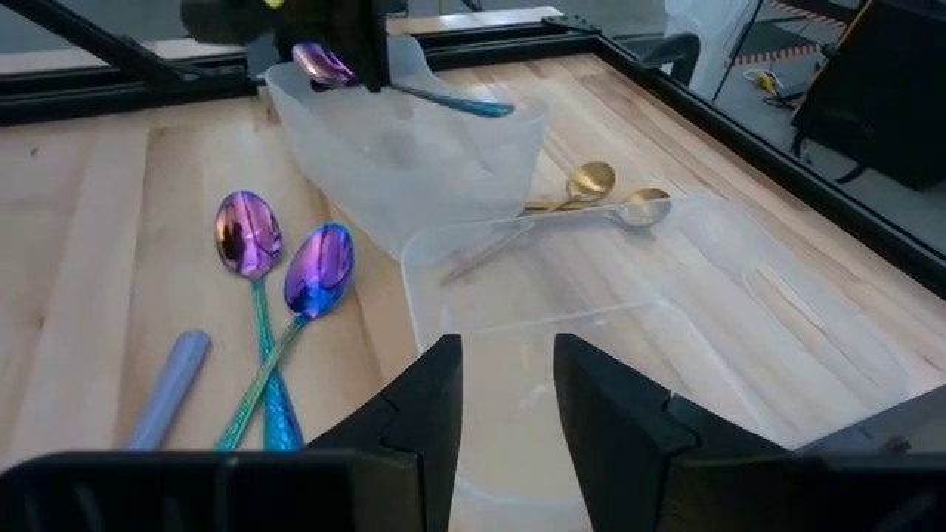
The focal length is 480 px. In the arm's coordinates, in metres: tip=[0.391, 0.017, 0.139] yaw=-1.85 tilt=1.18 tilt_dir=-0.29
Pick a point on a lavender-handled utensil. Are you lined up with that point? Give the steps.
Lavender-handled utensil: at (322, 67)
Going straight down, the gripper lands: below the picture
Offset right in the picture ≈ -0.114 m
Offset up in the picture ≈ 0.281 m
Picture right, in the arm's axes = (cos(yaw), sin(yaw)) = (cos(-1.85), sin(-1.85)) = (-0.276, -0.961)
Picture up, in the arm's axes = (-sin(yaw), cos(yaw)) = (0.961, -0.276)
Move = offset right * picture right + offset up * picture up = -0.114 * (-0.276, -0.961) + 0.281 * (0.961, -0.276) = (0.302, 0.032) m
Target = tip + move = (0.391, 0.017) + (0.302, 0.032) = (0.693, 0.049) m
Distance to move = sqrt(0.302^2 + 0.032^2) = 0.304 m
Lined up (within 0.02 m)? 0.304 >= 0.02, so no
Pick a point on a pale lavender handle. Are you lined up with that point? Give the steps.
Pale lavender handle: at (188, 352)
Going straight down, the gripper lands: below the picture
Offset right in the picture ≈ -0.168 m
Offset up in the picture ≈ 0.100 m
Picture right, in the arm's axes = (cos(yaw), sin(yaw)) = (cos(-1.85), sin(-1.85)) = (-0.276, -0.961)
Picture up, in the arm's axes = (-sin(yaw), cos(yaw)) = (0.961, -0.276)
Move = offset right * picture right + offset up * picture up = -0.168 * (-0.276, -0.961) + 0.100 * (0.961, -0.276) = (0.142, 0.134) m
Target = tip + move = (0.391, 0.017) + (0.142, 0.134) = (0.533, 0.151) m
Distance to move = sqrt(0.142^2 + 0.134^2) = 0.195 m
Lined up (within 0.02 m)? 0.195 >= 0.02, so no
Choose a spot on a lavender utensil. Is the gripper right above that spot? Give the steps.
Lavender utensil: at (320, 272)
Going straight down, the gripper lands: below the picture
Offset right in the picture ≈ -0.100 m
Offset up in the picture ≈ 0.150 m
Picture right, in the arm's axes = (cos(yaw), sin(yaw)) = (cos(-1.85), sin(-1.85)) = (-0.276, -0.961)
Picture up, in the arm's axes = (-sin(yaw), cos(yaw)) = (0.961, -0.276)
Move = offset right * picture right + offset up * picture up = -0.100 * (-0.276, -0.961) + 0.150 * (0.961, -0.276) = (0.172, 0.055) m
Target = tip + move = (0.391, 0.017) + (0.172, 0.055) = (0.563, 0.072) m
Distance to move = sqrt(0.172^2 + 0.055^2) = 0.181 m
Lined up (within 0.02 m)? 0.181 >= 0.02, so no
